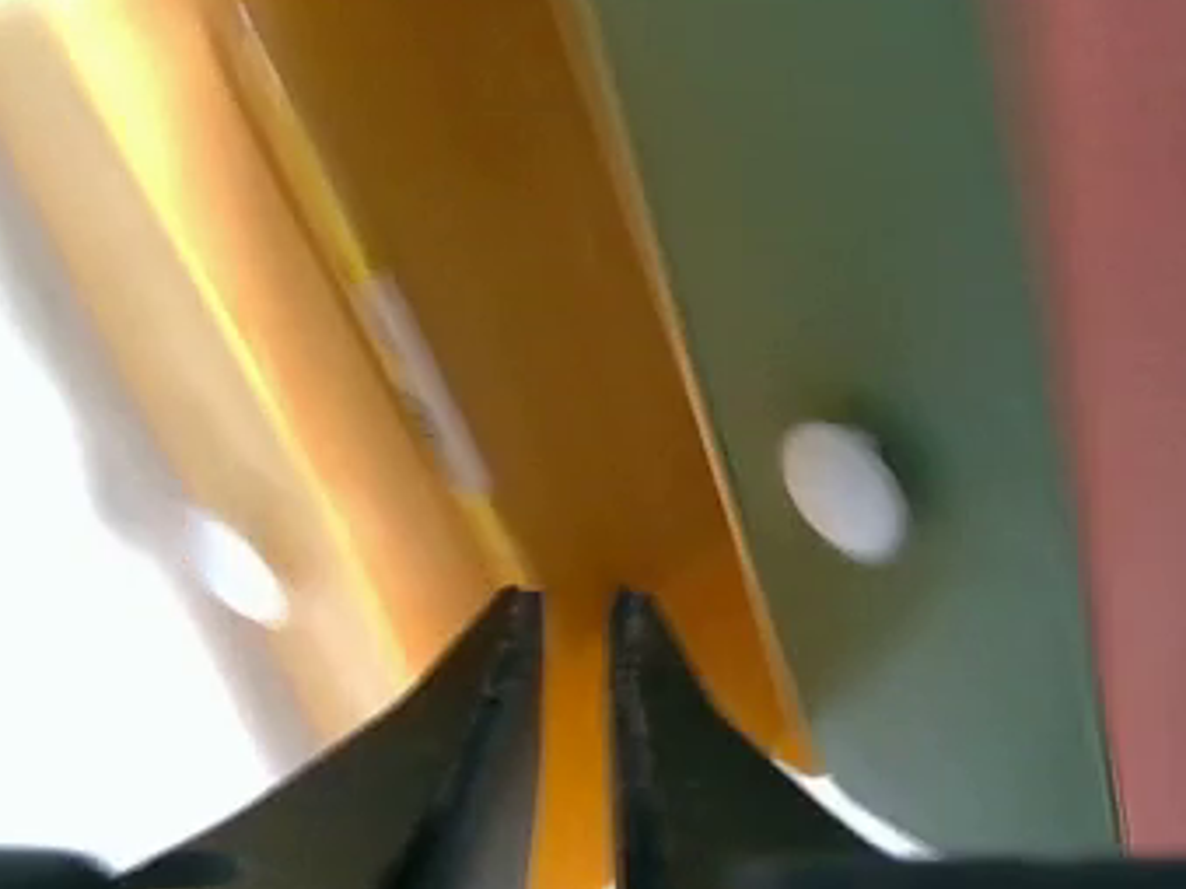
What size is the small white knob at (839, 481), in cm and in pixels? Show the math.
Physical size: about 2.2 cm
Opposite edges: (812, 426), (879, 561)
Size in the image = sqrt((879 - 812)^2 + (561 - 426)^2) = 151 px
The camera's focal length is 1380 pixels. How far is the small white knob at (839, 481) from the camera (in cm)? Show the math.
Depth = focal length * physical size / size in the image = 1380 * 2.2 / 151 = 20.1 cm
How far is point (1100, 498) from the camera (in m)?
0.161
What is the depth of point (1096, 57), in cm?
12.8
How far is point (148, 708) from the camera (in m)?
0.264
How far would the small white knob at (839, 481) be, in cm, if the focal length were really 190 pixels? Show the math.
Depth = focal length * physical size / size in the image = 190 * 2.2 / 151 = 2.8 cm
